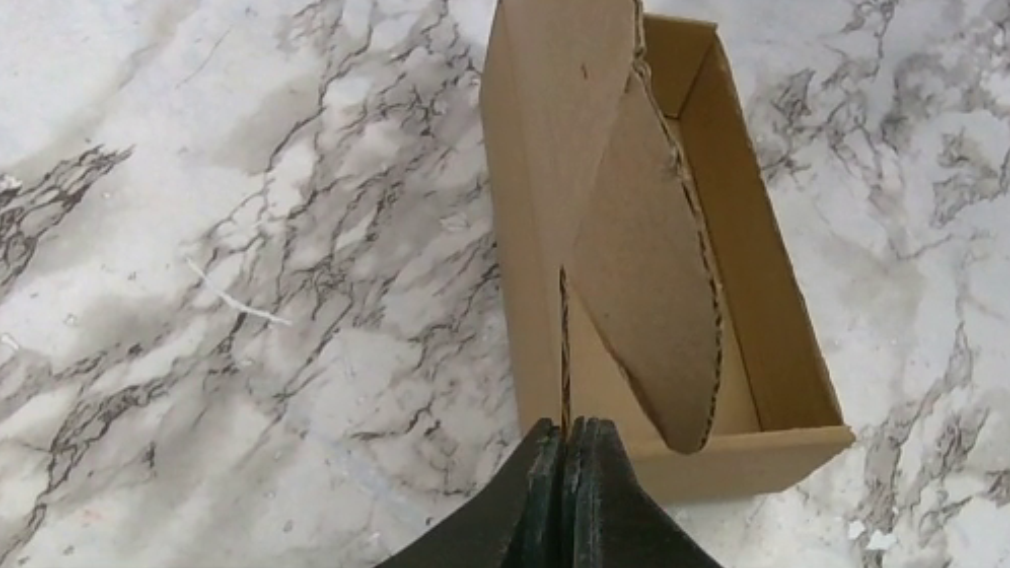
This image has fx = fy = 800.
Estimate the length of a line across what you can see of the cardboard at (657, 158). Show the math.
Actual span ≈ 10.1 cm
Endpoints: (495, 212), (746, 130)
Apparent span = √((746 − 495)² + (212 − 130)²) = 264 px
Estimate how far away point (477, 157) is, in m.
0.32
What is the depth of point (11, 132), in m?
0.27
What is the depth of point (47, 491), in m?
0.23
